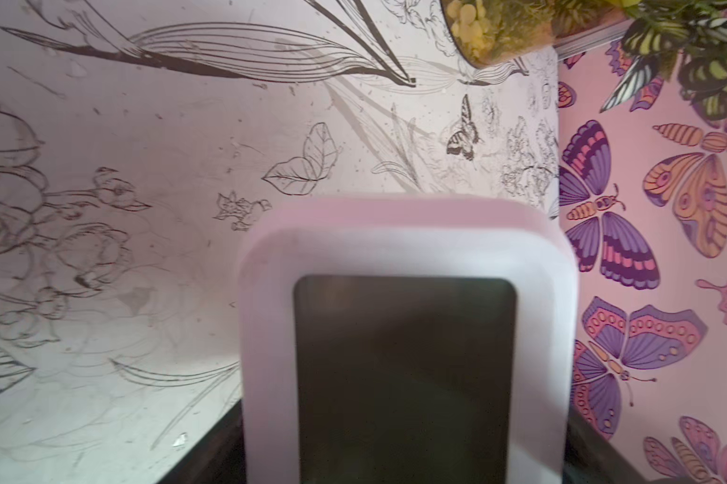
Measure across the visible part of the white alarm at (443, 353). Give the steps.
True size ≈ 6.8 cm
Opposite edges: (241, 353), (571, 353)
Size in pixels = 571 − 241 = 330 px
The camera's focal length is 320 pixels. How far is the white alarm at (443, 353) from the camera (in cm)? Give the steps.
Distance = focal length × true size / size in pixels = 320 × 6.8 / 330 = 6.6 cm
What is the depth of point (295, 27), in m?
0.232
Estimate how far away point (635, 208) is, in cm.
59.5
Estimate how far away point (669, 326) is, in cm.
53.8
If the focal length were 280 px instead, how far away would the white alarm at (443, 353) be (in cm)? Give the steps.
Distance = focal length × true size / size in pixels = 280 × 6.8 / 330 = 5.8 cm
